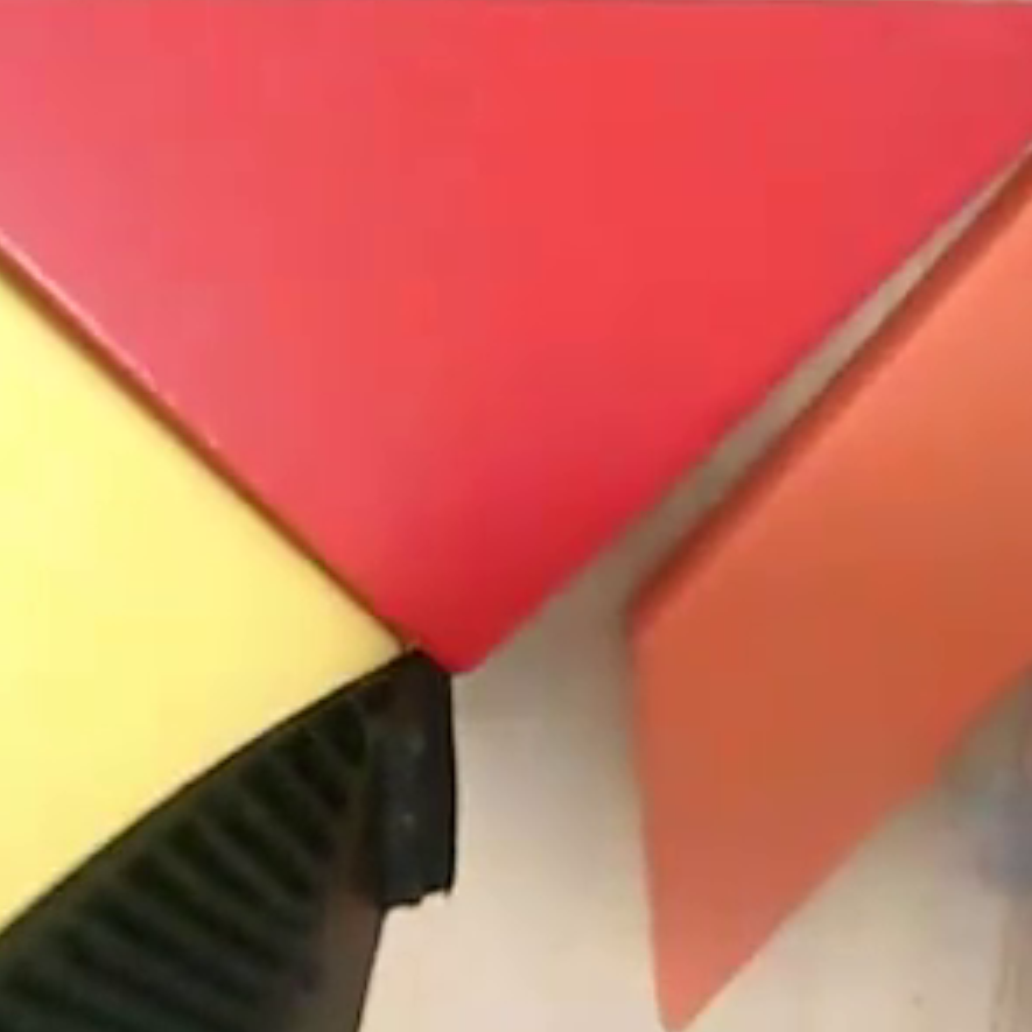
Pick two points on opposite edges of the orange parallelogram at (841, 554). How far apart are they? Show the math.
True size ≈ 2.7 cm
Edges: (753, 473), (998, 698)
Size in pixels = √((998 - 753)² + (698 - 473)²) = 333 px
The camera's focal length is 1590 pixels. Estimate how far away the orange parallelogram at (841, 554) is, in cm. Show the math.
Distance from the camera = focal length · true size / size in pixels = 1590 · 2.7 / 333 = 12.9 cm
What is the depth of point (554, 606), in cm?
13.2
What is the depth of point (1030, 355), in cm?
12.2
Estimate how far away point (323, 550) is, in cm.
12.6
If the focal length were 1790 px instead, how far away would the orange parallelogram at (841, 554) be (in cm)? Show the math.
Distance from the camera = focal length · true size / size in pixels = 1790 · 2.7 / 333 = 14.5 cm
